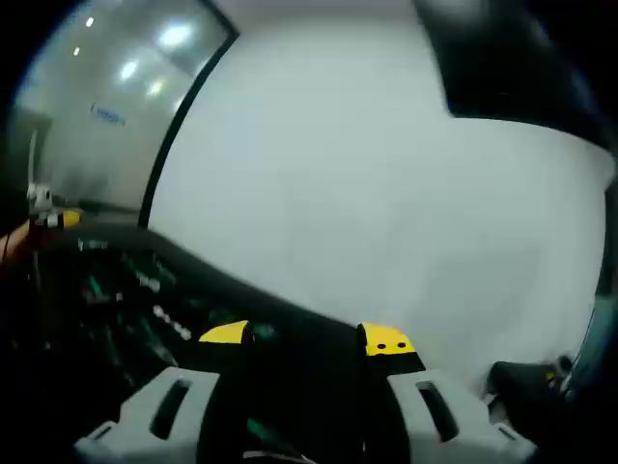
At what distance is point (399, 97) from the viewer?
620 millimetres

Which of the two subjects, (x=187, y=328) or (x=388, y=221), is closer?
(x=187, y=328)

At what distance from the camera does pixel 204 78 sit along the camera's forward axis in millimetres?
863

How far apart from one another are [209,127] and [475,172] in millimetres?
1150

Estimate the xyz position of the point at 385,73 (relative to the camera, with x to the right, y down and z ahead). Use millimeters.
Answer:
(341, -674, 636)

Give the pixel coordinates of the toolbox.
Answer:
[126,300]

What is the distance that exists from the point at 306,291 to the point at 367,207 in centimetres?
34.2

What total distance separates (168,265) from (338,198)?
587mm

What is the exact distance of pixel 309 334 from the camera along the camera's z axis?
0.472 metres

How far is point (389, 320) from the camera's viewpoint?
1.967 ft

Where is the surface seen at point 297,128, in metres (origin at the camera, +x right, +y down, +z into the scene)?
(-0.031, -0.389, 0.702)

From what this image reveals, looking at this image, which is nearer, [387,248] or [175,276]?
[175,276]

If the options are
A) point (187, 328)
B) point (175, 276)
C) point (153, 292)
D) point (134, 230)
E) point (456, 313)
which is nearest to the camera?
point (187, 328)

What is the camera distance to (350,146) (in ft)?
2.148

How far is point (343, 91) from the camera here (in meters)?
0.673

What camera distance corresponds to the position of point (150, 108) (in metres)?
0.720

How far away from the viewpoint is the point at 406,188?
0.604 m

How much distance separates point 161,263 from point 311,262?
0.481m
